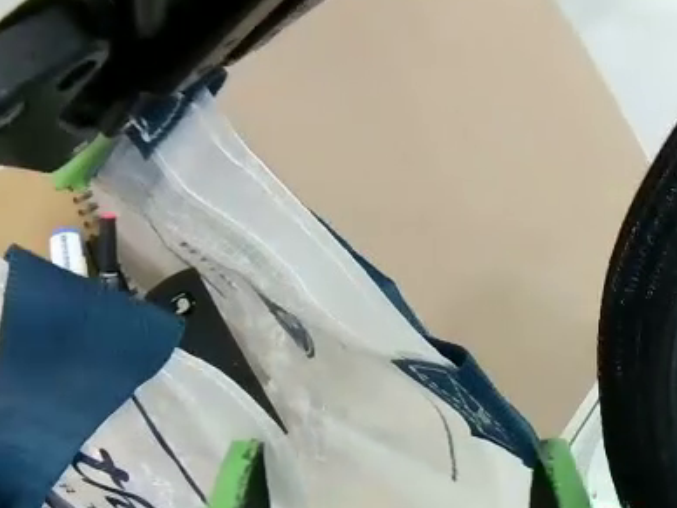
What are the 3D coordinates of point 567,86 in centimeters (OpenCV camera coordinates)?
(24.8, -18.9, 64.6)

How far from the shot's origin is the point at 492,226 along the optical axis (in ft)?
1.81

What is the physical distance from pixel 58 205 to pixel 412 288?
10.79 inches

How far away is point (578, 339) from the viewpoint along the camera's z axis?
57.9cm

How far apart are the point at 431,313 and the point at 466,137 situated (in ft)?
0.55

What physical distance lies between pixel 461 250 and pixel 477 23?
0.24 m

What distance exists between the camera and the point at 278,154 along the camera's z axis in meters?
0.46

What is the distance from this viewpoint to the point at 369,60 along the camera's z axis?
52.0 cm

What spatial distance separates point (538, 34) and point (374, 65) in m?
0.24

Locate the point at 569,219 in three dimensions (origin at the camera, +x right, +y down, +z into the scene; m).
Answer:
(0.232, -0.037, 0.604)

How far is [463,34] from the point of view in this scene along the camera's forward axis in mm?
580

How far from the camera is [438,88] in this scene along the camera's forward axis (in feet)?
1.81

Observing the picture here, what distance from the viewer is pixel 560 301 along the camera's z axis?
0.58 metres

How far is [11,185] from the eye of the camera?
0.37 m

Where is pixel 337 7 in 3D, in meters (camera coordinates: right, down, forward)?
(-0.005, -0.211, 0.514)

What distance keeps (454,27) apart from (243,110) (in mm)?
245

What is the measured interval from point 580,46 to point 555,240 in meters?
0.26

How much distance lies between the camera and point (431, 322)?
19.70 inches
